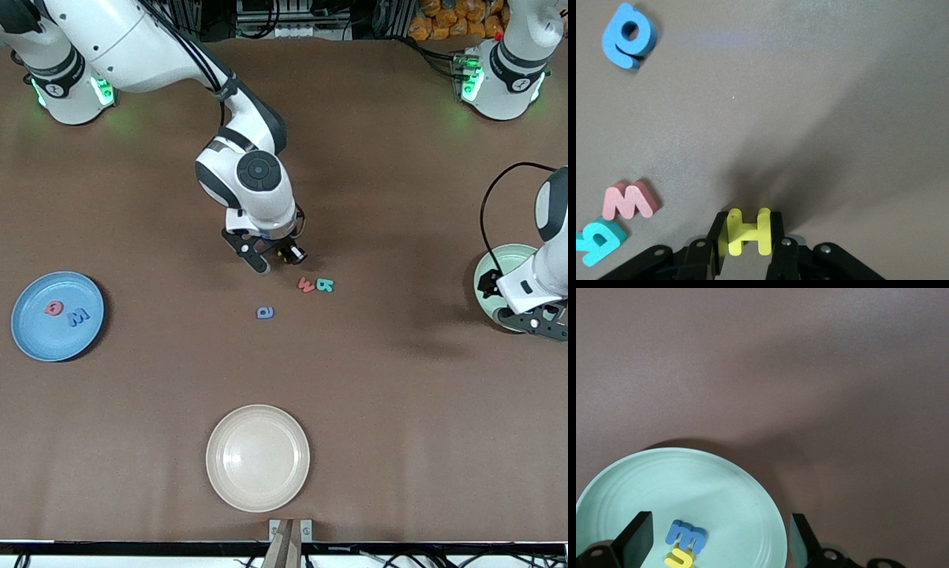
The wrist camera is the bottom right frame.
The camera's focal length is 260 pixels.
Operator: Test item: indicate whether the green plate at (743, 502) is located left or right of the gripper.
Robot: Right.
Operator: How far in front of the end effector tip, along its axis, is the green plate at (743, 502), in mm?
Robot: 83 millimetres.
